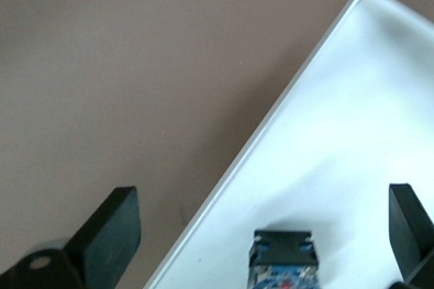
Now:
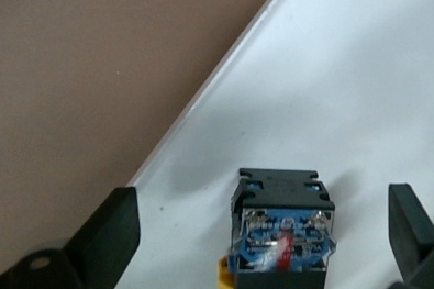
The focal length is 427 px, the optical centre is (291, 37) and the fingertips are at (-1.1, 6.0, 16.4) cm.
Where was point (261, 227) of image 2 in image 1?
[267, 278]
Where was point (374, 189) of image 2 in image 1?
[353, 244]
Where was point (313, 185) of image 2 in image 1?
[306, 244]
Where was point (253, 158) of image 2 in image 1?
[264, 223]
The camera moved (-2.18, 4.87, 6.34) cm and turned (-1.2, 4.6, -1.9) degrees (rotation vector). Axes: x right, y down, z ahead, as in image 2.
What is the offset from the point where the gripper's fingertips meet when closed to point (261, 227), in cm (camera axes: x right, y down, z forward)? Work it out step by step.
In image 1: (267, 278)
Lens distortion: small
Without the rotation = (267, 278) rotated by (1.2, -4.6, 1.9) degrees = (225, 267)
Shift in y = 267 - 227 = 40 px
Pixels from centre = 267 - 37 = 230 px
Depth = (focal length * move down - pixels from centre * move ahead) / shift = (427 * 4.87 - 230 * 6.34) / 40 = (2079.49 - 1458.2) / 40 = 621.29 / 40 = 15.5 cm
Right of the camera = (x - centre x) * depth / focal length = (261 - 291) * 15.5 / 427 = -1.1 cm
Down from the camera = (y - centre y) * depth / focal length = (227 - 37) * 15.5 / 427 = 6.9 cm
From the fingertips = (right, down, depth) - fingertips = (-1.1, 6.9, 15.5) - (-1.1, 6.0, 16.4) = (0.0, 0.9, -0.9) cm
Between the fingers? yes
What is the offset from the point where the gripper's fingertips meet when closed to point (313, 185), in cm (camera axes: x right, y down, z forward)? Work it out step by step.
In image 1: (306, 244)
Lens distortion: small
Without the rotation = (306, 244) rotated by (1.2, -4.6, 1.9) degrees = (265, 233)
Shift in x = 265 - 313 = -48 px
Pixels from centre = 265 - 291 = -26 px
Depth = (focal length * move right - pixels from centre * move ahead) / shift = (427 * (-2.18) - (-26) * 6.34) / (-48) = (-930.86 - (-164.84)) / (-48) = -766.02 / (-48) = 16.0 cm
Right of the camera = (x - centre x) * depth / focal length = (313 - 291) * 16.0 / 427 = 0.8 cm
Down from the camera = (y - centre y) * depth / focal length = (185 - 37) * 16.0 / 427 = 5.5 cm
From the fingertips = (right, down, depth) - fingertips = (0.8, 5.5, 16.0) - (-1.1, 6.0, 16.4) = (1.9, -0.5, -0.4) cm
Between the fingers? yes
